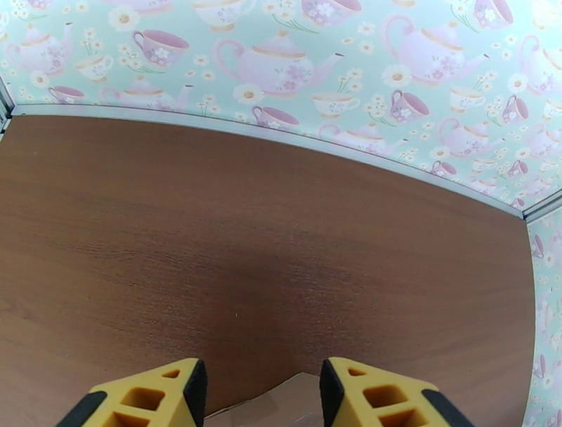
Query: Where is the cardboard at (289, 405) relative to my fingertips, in my own frame?
Result: 2.4 centimetres right; 21.8 centimetres down; 9.3 centimetres forward
Query: Give me the side offset to the teacup wallpaper at (443, 88), measured from the fingertips.
Result: 22.6 centimetres right
Query: Is the gripper going to be short of the teacup wallpaper at (443, 88) even after moving 10 centimetres in the direction it points? (yes/no)
Result: Yes
Query: In the image seen by the wrist camera, must the arm shift upward or downward to aim at the teacup wallpaper at (443, 88)?
Result: Up
